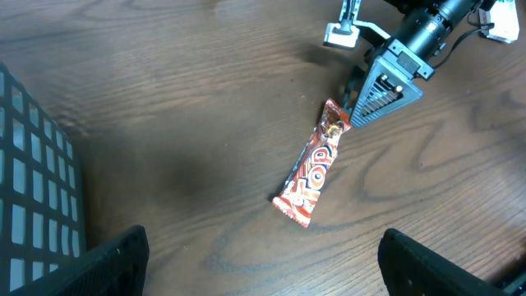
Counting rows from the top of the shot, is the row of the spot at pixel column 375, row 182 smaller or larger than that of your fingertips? smaller
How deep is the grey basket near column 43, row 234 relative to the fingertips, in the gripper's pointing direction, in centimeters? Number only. 8.1
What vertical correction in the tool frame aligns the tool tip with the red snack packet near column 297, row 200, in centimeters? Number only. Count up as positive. -13.7
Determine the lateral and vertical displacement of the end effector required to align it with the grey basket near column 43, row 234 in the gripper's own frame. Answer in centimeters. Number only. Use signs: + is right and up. -16.9, -7.6
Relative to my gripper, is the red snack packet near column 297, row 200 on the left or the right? right
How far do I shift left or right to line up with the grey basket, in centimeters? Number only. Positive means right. -16.9
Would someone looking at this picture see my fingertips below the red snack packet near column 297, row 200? yes
